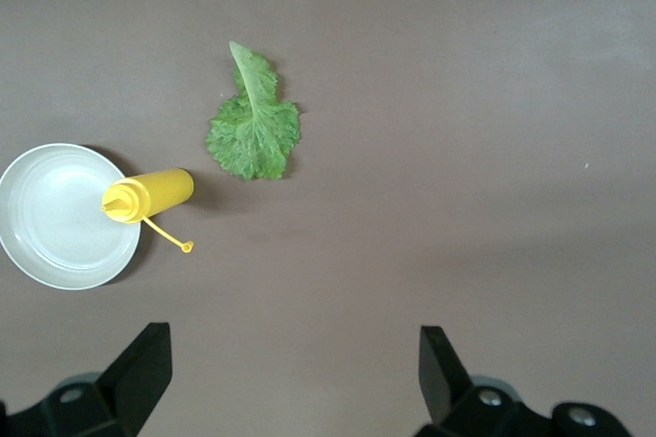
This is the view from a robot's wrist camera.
Passing an item from the spot of the yellow squeeze bottle at pixel [148, 192] to the spot of the green lettuce leaf at pixel [255, 123], which image direction does it move: left or right?
=> Right.
If you number the objects in this photo along a horizontal line so that the yellow squeeze bottle at pixel [148, 192] gets a larger number than the green lettuce leaf at pixel [255, 123], do you start counting from the right or left?
=> Right.
